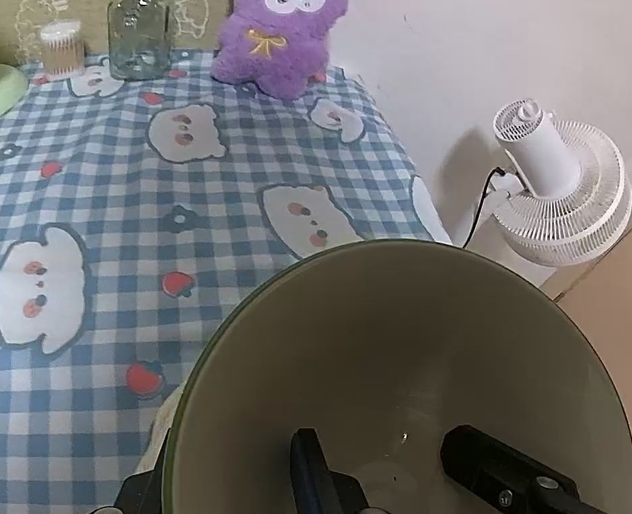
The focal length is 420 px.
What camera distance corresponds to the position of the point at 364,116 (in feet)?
1.66

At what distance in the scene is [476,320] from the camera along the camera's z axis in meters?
0.12

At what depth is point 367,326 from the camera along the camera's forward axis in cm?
12.3

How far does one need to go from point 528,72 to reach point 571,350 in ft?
2.42

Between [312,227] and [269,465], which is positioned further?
[312,227]

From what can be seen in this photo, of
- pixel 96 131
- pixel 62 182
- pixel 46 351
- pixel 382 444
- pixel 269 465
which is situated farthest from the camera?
pixel 96 131

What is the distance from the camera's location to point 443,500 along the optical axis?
0.408ft

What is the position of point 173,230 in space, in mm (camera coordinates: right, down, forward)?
(-111, -23, 312)

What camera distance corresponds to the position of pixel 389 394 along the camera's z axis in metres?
0.13

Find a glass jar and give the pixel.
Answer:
(139, 25)

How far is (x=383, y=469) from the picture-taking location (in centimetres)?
12.9

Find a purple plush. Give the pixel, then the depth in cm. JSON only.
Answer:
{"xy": [283, 22], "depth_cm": 42.3}

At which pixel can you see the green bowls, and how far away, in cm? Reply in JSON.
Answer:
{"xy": [406, 371], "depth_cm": 13.3}

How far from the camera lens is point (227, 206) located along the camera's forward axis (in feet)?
1.13

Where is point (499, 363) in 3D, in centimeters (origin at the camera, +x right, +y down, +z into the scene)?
(6.2, 3.2, 12.5)

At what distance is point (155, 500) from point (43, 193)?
0.33 m

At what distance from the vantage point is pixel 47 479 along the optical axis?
173 millimetres

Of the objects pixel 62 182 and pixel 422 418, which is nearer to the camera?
pixel 422 418

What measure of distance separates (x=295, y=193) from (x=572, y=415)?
0.31 metres

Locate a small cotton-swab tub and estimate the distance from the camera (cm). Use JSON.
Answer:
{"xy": [63, 50], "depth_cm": 39.5}

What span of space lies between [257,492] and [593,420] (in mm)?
105
